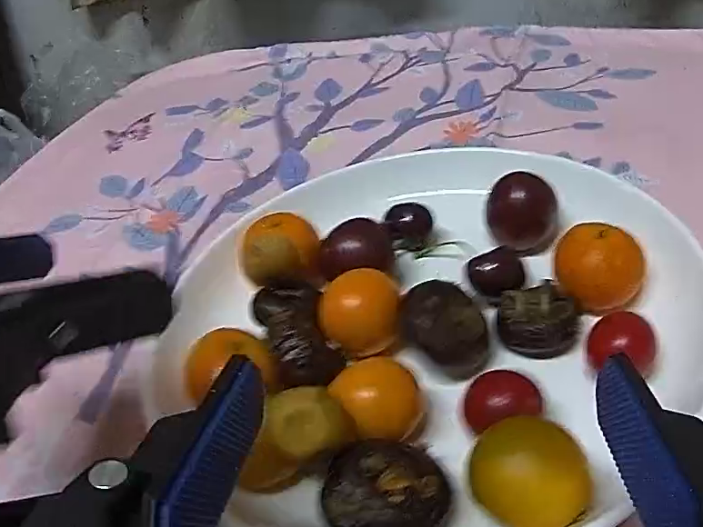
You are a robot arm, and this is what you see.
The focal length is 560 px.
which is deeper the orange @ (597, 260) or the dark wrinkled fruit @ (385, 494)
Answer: The orange is deeper.
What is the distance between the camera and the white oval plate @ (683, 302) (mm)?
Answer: 221 millimeters, roughly.
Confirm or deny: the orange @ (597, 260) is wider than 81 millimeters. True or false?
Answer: False
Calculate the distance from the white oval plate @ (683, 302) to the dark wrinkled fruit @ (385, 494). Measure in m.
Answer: Somewhere around 0.146 meters.
